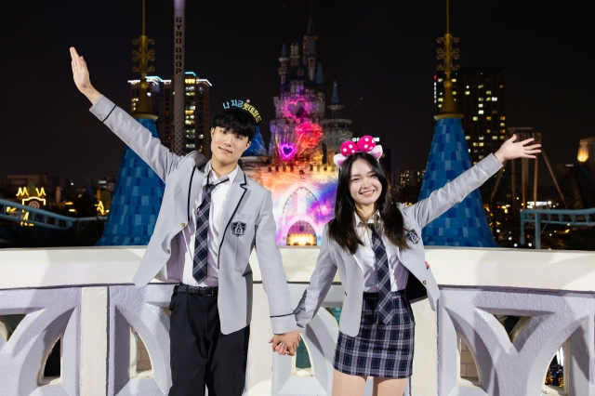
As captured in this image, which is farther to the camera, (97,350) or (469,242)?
(469,242)

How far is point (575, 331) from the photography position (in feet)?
8.20

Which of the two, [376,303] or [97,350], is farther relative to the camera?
[97,350]

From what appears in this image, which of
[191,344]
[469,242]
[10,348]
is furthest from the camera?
[469,242]

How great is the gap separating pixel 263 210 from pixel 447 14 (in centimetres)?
874

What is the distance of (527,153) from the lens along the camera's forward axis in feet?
8.62

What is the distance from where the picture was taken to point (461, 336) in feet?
8.83

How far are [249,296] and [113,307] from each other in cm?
83

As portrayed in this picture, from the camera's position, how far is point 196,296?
224 centimetres

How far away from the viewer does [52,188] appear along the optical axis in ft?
191

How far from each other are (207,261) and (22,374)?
1.19 m

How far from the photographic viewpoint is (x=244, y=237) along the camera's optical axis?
2283mm

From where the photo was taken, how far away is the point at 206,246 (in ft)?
7.46

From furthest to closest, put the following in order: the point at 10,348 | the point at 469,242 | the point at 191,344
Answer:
the point at 469,242 → the point at 10,348 → the point at 191,344

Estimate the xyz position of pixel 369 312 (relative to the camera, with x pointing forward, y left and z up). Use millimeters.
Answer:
(2219, -305, -486)

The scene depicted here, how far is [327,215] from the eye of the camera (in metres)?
21.5

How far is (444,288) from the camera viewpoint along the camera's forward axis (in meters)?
2.61

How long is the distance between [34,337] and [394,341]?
1.78 meters

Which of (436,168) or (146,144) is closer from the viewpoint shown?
(146,144)

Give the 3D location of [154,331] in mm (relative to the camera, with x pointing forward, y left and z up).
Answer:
(2680, 730, -682)

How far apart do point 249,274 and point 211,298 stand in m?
0.20

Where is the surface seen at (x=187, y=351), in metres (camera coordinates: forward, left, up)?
(2.19, 0.46, -0.64)

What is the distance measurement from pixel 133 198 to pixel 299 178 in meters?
13.3
